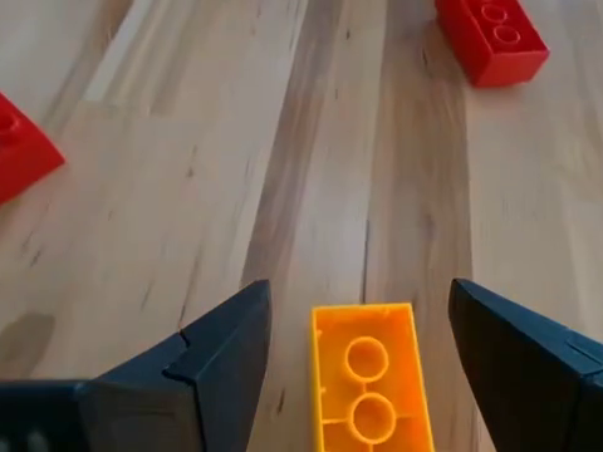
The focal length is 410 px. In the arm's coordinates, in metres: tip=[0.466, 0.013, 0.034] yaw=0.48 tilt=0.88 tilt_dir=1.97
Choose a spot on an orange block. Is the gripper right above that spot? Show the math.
Orange block: at (371, 407)
Where the gripper would land: (354, 318)
Gap right in the picture ≈ 0.004 m
Gap up in the picture ≈ -0.025 m
Picture right, in the arm's axes = (cos(yaw), sin(yaw)) = (cos(0.48), sin(0.48)) = (0.887, 0.462)
Picture up, in the arm's axes = (-sin(yaw), cos(yaw)) = (-0.462, 0.887)
Move = gap right × picture right + gap up × picture up = 0.004 × (0.887, 0.462) + (-0.025) × (-0.462, 0.887) = (0.015, -0.020) m
New position = tip + move = (0.466, 0.013) + (0.015, -0.020) = (0.481, -0.007) m
Distance to move = √(0.015² + (-0.020)²) = 0.025 m
Lined up (within 0.02 m)? 0.025 ≥ 0.02, so no
